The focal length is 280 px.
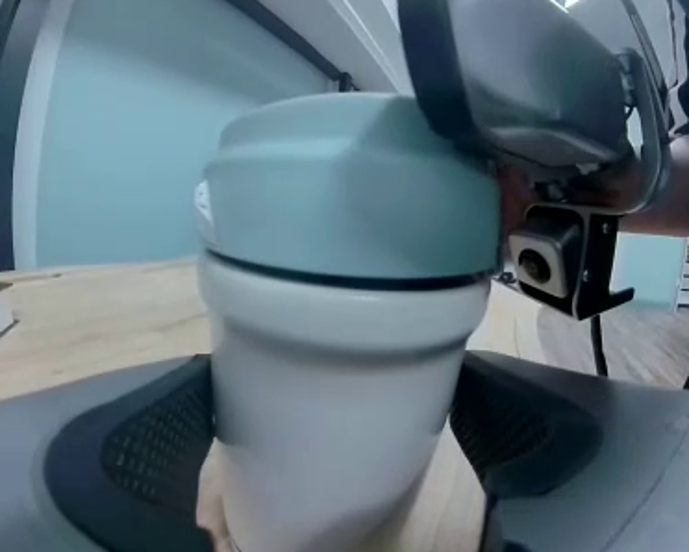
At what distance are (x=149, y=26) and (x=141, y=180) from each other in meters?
0.54

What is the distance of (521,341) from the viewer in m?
0.39

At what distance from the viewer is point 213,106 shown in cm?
92.6

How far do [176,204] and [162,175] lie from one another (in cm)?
12.6

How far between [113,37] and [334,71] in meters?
1.39

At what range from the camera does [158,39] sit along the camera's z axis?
24.73 inches

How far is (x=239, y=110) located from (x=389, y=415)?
4.353 ft

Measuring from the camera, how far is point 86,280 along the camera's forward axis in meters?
0.37

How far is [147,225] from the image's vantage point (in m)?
0.83

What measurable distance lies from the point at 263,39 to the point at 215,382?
1.54 meters

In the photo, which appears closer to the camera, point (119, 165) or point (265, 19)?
point (119, 165)

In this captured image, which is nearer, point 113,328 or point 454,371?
point 454,371

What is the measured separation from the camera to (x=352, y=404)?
0.195ft

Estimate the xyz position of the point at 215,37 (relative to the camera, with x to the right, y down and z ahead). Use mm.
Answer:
(-525, -950, 813)

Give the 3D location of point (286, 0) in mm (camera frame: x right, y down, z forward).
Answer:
(-250, -1198, 853)

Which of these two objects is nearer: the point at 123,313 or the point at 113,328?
the point at 113,328

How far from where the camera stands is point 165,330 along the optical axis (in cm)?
29.4

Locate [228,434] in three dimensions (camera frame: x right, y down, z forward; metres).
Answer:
(-0.034, 0.049, 0.078)

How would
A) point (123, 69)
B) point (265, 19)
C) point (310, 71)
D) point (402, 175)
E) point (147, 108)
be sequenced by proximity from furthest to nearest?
point (310, 71)
point (265, 19)
point (147, 108)
point (123, 69)
point (402, 175)

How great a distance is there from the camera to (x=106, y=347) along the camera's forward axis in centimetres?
23.3

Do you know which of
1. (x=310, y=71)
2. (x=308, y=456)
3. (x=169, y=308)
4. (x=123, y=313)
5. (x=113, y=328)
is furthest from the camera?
(x=310, y=71)

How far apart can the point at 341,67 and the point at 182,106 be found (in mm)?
1200

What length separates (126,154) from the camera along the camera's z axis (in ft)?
2.27
